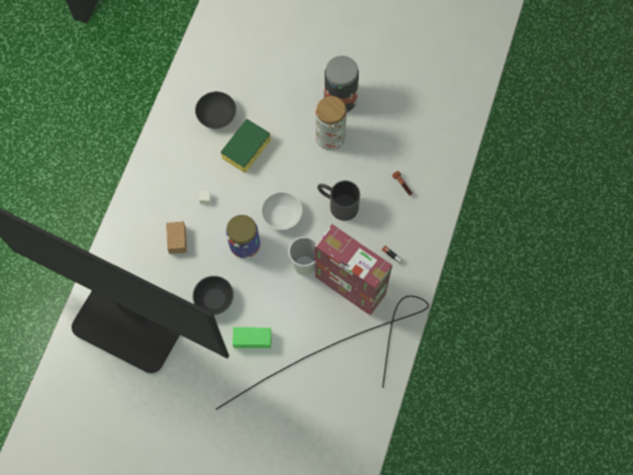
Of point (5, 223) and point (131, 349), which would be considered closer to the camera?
point (5, 223)

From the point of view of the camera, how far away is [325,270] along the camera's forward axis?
1.981 metres

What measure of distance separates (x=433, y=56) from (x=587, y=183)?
983 mm

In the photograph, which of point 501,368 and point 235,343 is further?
point 501,368

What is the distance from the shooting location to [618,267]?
2921mm

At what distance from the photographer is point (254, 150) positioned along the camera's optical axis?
2.146 metres

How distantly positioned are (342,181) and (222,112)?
355 millimetres

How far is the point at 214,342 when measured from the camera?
5.853 feet

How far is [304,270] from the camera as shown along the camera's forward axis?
6.659ft

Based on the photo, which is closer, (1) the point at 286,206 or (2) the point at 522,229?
(1) the point at 286,206

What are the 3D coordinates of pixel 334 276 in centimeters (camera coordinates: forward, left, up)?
(197.5, -3.8, -8.1)

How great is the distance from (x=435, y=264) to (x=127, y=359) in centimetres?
69.6

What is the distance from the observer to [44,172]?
3036mm

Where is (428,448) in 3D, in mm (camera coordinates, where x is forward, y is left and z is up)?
(2734, -323, -608)

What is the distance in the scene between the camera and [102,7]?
3.248 m

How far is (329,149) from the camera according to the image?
2.176 m

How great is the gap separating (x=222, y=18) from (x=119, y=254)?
642mm
